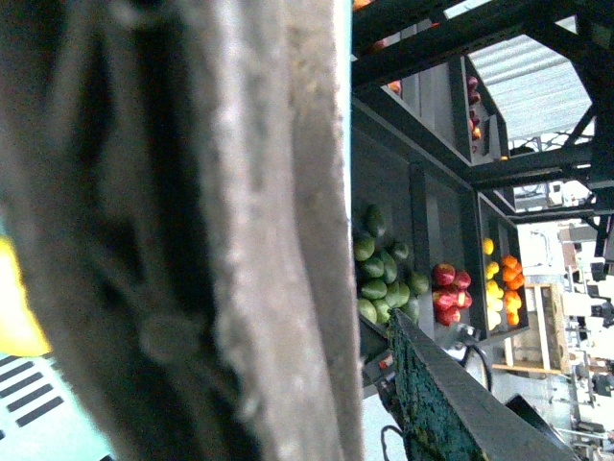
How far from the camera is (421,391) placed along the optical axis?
7.7 centimetres

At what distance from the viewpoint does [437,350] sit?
81mm

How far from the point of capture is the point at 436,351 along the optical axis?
0.263 feet

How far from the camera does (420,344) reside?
8.3cm

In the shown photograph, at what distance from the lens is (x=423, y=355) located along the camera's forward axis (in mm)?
79

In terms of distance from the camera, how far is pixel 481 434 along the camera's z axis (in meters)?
0.059

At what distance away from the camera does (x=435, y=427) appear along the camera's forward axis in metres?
0.072

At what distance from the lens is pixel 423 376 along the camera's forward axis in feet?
0.250
